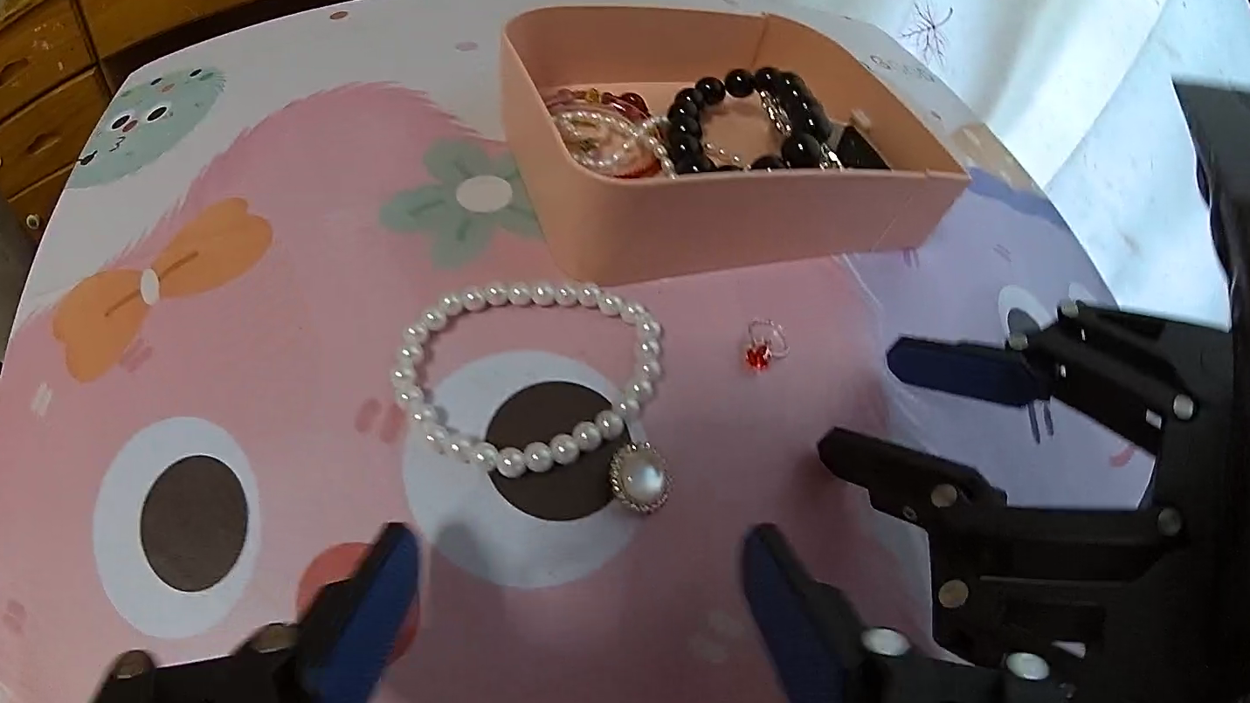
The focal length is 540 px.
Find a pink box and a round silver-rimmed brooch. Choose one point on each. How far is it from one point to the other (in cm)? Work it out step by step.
Pink box: at (608, 229), depth ≈ 15.1 cm
Round silver-rimmed brooch: at (637, 470), depth ≈ 14.1 cm
Gap in the image plane ≈ 6.8 cm
Depth gap = 15.1 − 14.1 = 1.0 cm
Straight-line distance = √(gap in the image plane² + depth gap²) = √(6.8² + 1.0²) = 6.9 cm
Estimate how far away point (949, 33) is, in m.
0.310
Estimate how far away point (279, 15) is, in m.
0.538
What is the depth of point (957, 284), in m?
0.206
